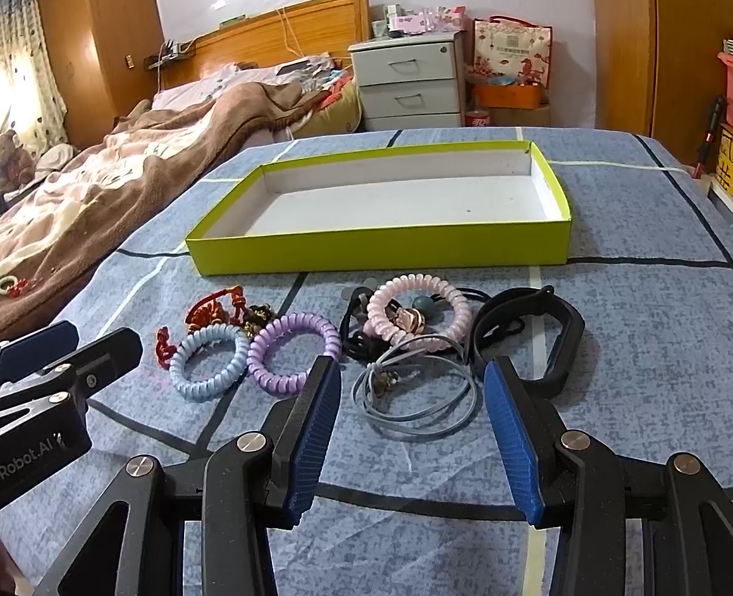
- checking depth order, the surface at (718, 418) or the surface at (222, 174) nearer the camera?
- Pretty sure it's the surface at (718, 418).
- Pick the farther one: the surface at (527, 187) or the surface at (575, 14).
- Looks like the surface at (575, 14).
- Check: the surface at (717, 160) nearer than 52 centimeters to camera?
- No
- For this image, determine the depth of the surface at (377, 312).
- It's roughly 19.9 centimeters from the lens.
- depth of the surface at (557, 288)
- It's 21.3 centimeters away.
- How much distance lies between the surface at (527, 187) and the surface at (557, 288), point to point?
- Just about 13.5 centimeters.
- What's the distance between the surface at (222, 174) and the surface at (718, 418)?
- Looks like 56.1 centimeters.
